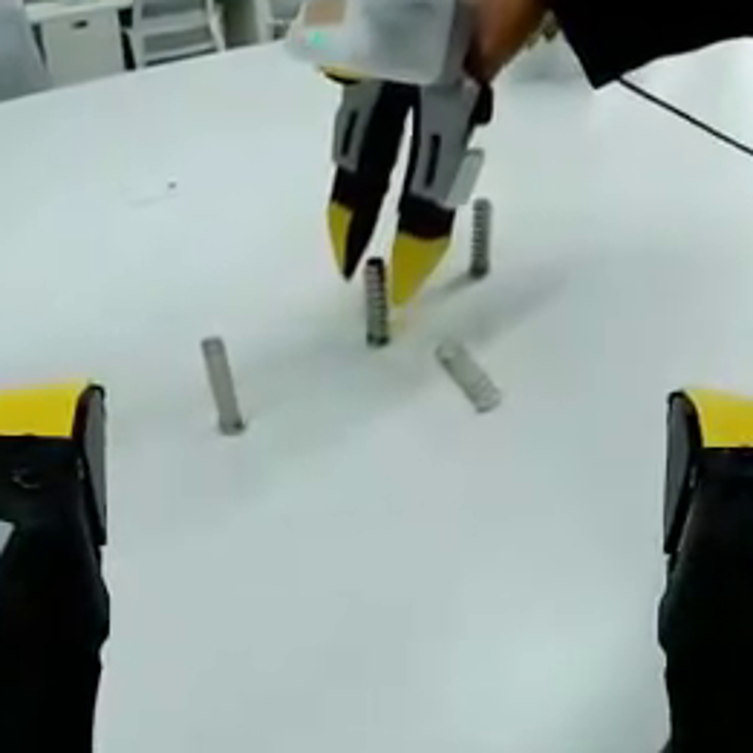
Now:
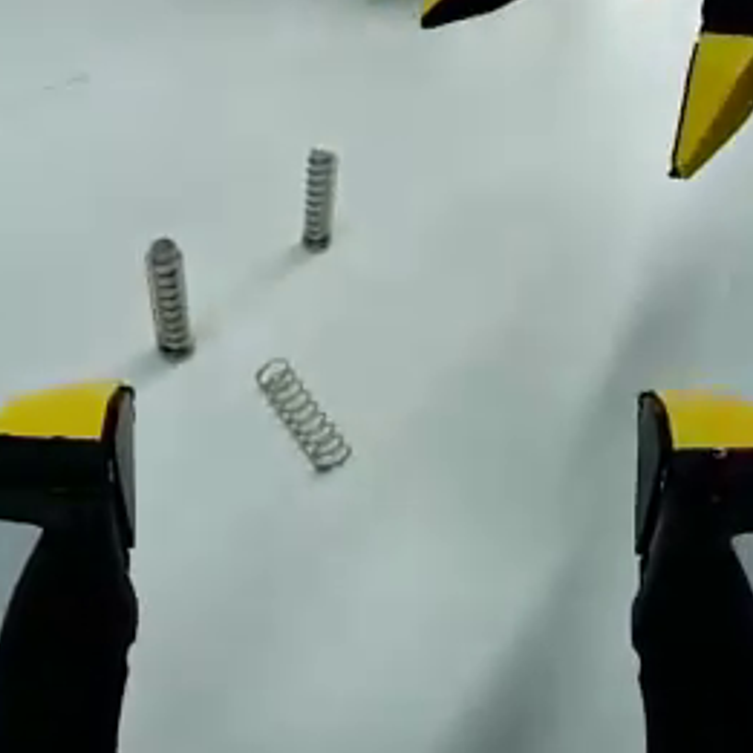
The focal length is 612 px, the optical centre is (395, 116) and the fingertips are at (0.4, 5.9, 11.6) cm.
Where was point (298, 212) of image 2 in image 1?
[466, 246]
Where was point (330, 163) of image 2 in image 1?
[488, 209]
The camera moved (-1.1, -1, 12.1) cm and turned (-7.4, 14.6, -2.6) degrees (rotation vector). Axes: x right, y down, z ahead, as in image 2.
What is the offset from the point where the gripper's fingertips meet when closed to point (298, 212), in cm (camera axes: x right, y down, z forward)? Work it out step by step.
Same point in image 1: (466, 246)
Lens distortion: too large to triangulate
Depth by eye ≈ 35.4 cm
Right of the camera = (x − centre x) × depth ÷ focal length = (298 − 395) × 35.4 ÷ 612 = -5.6 cm
Down from the camera = (y − centre y) × depth ÷ focal length = (212 − 116) × 35.4 ÷ 612 = 5.6 cm
From the fingertips = (right, down, depth) − fingertips = (-5.6, 5.6, 35.4) − (0.4, 5.9, 11.6) = (-6.0, -0.3, 23.8) cm
Between the fingers? no
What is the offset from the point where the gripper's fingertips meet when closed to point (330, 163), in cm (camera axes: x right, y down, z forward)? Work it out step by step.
Same point in image 1: (488, 209)
Lens distortion: too large to triangulate
Depth by eye ≈ 30.6 cm
Right of the camera = (x − centre x) × depth ÷ focal length = (330 − 395) × 30.6 ÷ 612 = -3.2 cm
Down from the camera = (y − centre y) × depth ÷ focal length = (163 − 116) × 30.6 ÷ 612 = 2.4 cm
From the fingertips = (right, down, depth) − fingertips = (-3.2, 2.4, 30.6) − (0.4, 5.9, 11.6) = (-3.6, -3.5, 19.0) cm
Between the fingers? no
